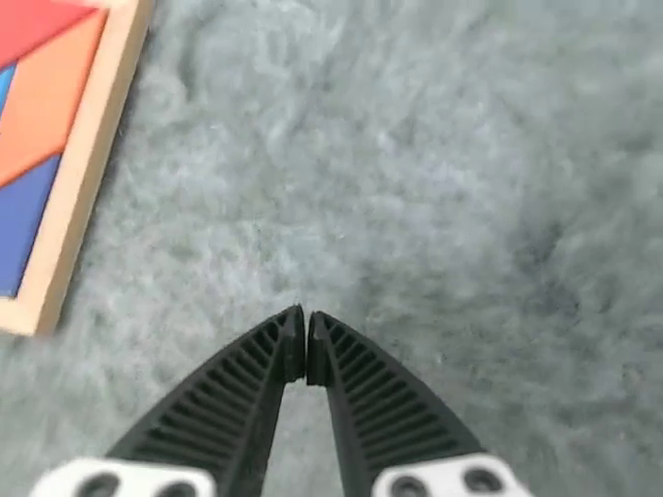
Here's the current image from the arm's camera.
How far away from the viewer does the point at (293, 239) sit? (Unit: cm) 15.3 centimeters
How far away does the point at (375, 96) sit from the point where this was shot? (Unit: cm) 15.9 centimeters
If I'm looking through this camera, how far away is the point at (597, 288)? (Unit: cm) 14.4 centimeters
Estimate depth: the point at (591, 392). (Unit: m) 0.139 meters
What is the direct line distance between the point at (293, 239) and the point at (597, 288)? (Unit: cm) 9.6 centimeters
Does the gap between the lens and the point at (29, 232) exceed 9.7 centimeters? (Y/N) Y
